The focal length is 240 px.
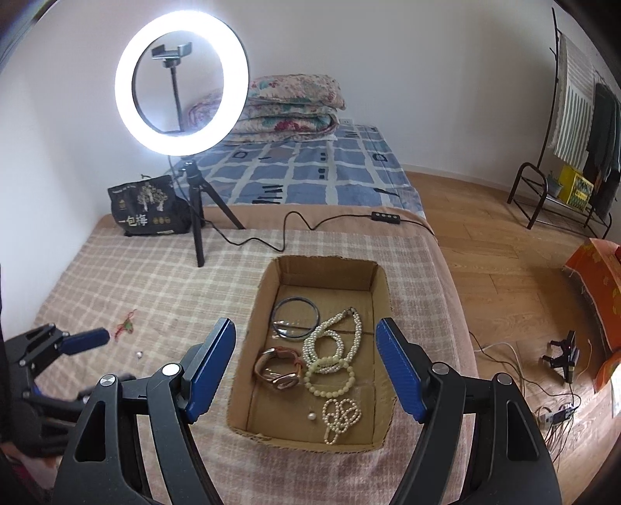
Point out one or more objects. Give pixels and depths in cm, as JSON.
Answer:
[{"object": "cardboard box", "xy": [382, 289], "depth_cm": 32.5}, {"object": "blanket", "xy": [155, 272], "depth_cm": 42.9}, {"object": "red charm", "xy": [126, 324], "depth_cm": 33.7}]

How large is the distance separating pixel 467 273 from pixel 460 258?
0.09 m

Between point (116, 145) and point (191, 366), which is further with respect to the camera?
point (116, 145)

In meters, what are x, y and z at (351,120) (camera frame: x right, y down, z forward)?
(0.298, -0.890, 1.345)

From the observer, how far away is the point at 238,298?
0.38 m

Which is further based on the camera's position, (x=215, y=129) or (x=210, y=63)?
(x=210, y=63)

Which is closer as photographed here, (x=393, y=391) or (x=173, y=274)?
(x=393, y=391)

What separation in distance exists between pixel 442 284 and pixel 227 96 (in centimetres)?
47.6

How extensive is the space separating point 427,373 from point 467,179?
76.01 inches

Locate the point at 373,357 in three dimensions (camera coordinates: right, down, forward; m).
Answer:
(0.093, 0.135, 0.299)

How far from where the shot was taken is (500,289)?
74.8 centimetres

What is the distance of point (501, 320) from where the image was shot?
648mm

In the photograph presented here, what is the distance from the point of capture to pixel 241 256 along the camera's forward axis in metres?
0.46

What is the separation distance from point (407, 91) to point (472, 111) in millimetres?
487

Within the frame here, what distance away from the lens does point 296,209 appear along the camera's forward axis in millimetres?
564

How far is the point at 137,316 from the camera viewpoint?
1.151 feet

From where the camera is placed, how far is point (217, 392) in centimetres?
26.7

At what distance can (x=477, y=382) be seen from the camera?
0.07 m
